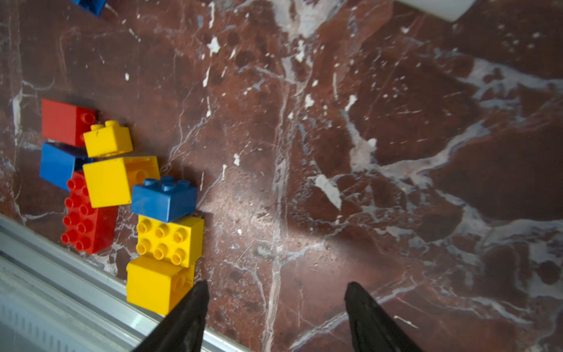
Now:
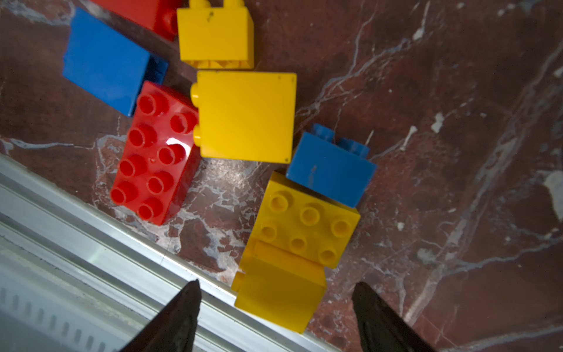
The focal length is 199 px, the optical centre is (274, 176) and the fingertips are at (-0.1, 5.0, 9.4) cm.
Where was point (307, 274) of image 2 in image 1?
[161, 271]
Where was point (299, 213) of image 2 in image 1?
[154, 232]
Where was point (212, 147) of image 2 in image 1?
[96, 202]
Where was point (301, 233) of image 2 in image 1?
[158, 245]
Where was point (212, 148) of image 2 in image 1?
[96, 202]
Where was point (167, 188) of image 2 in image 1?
[90, 229]
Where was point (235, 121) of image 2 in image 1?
[102, 186]
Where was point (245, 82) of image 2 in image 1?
[103, 166]
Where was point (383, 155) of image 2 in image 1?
[213, 185]
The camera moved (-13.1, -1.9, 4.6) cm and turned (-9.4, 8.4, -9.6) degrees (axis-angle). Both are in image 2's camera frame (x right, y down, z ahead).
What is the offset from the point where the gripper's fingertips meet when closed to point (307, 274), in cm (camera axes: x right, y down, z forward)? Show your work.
Same point in image 1: (161, 271)
Lens distortion: small
Without the rotation = (161, 271) rotated by (9.4, -8.4, 9.6) degrees = (114, 218)
Disparity in x = 114 - 307 = -193 px
Pixels from centre = 114 - 274 = -160 px
Depth = (focal length * move right - pixels from centre * move ahead) / disparity = (199 * (-13.1) - (-160) * 4.6) / (-193) = (-2606.9 - (-736)) / (-193) = -1870.9 / (-193) = 9.7 cm
Right of the camera ≈ 1.6 cm
Down from the camera ≈ 4.5 cm
Offset = (right, down, depth) - fingertips = (1.6, 4.5, 9.7) - (-0.1, 5.0, 9.4) = (1.7, -0.5, 0.3) cm
Between the fingers? yes
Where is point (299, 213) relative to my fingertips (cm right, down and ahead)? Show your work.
Same point in image 1: (154, 232)
Lens distortion: small
Without the rotation = (154, 232) rotated by (9.4, -8.4, 9.6) degrees = (108, 178)
Disparity in x = 108 - 299 = -191 px
Pixels from centre = 108 - 274 = -166 px
Depth = (focal length * move right - pixels from centre * move ahead) / disparity = (199 * (-13.1) - (-166) * 4.6) / (-191) = (-2606.9 - (-763.6)) / (-191) = -1843.3 / (-191) = 9.7 cm
Right of the camera = (x - centre x) * depth / focal length = (299 - 274) * 9.7 / 199 = 1.2 cm
Down from the camera = (y - centre y) * depth / focal length = (213 - 176) * 9.7 / 199 = 1.8 cm
Offset = (right, down, depth) - fingertips = (1.2, 1.8, 9.7) - (-0.1, 5.0, 9.4) = (1.3, -3.2, 0.3) cm
Between the fingers? no
